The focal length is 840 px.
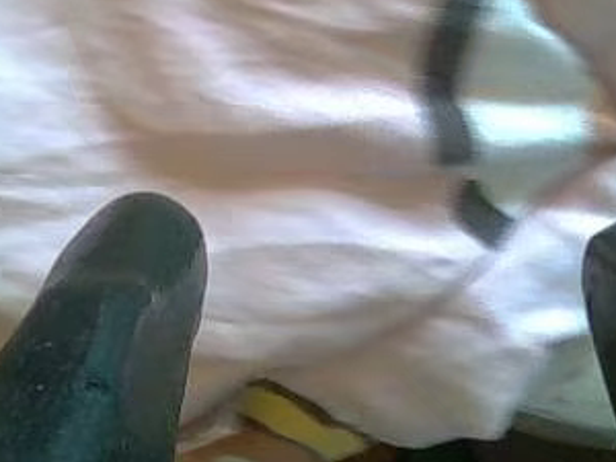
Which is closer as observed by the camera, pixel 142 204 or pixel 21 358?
pixel 21 358

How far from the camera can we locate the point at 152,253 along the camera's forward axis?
0.086m

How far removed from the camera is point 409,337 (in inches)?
8.20

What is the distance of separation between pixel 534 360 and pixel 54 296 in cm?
16.4

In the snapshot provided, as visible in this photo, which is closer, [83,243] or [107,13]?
[83,243]

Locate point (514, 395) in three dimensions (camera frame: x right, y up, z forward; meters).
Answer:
(0.054, -0.043, 0.217)

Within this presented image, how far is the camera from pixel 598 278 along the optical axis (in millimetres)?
102

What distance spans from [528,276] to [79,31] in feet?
0.418

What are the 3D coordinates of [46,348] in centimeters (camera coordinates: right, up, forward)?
(-2.1, -0.9, 6.8)

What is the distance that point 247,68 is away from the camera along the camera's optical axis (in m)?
0.194

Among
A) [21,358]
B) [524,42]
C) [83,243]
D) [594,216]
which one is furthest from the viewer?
[594,216]

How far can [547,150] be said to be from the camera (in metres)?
0.204

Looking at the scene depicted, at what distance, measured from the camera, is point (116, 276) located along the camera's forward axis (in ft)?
0.257

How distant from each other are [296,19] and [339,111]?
0.023 metres

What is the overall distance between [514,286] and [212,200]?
0.260 feet

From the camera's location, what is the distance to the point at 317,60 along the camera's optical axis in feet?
0.628

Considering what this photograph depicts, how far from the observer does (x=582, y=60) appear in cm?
19.5

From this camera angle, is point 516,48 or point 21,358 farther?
point 516,48

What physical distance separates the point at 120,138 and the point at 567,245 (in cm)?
11.7

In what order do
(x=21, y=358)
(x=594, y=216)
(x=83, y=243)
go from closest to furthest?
(x=21, y=358) < (x=83, y=243) < (x=594, y=216)

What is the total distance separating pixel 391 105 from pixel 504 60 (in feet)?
0.094

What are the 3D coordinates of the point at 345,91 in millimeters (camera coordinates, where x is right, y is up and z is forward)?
(9, 33, 192)

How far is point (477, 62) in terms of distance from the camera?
191 mm
